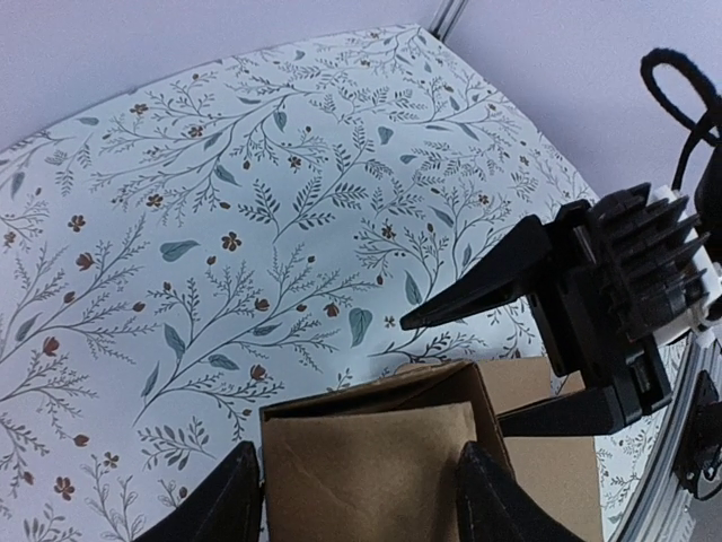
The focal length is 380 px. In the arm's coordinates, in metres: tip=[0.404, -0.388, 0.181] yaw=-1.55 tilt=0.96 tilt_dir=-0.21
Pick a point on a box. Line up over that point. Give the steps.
Box: at (359, 460)
Where the gripper would land: (359, 464)
Error right in the picture: about -0.001 m
Error up in the picture: about 0.001 m
Picture right, in the arm's axes = (cos(yaw), sin(yaw)) = (cos(-1.55), sin(-1.55)) = (0.021, -1.000)
Picture up, in the arm's axes = (-sin(yaw), cos(yaw)) = (1.000, 0.021)
Move = error right * picture right + error up * picture up = -0.001 * (0.021, -1.000) + 0.001 * (1.000, 0.021) = (0.001, 0.001) m
Goal = tip + move = (0.404, -0.388) + (0.001, 0.001) = (0.405, -0.387) m
Length of the move = sqrt(0.001^2 + 0.001^2) = 0.001 m
Lined up before moving (within 0.02 m)? 0.001 < 0.02, so yes
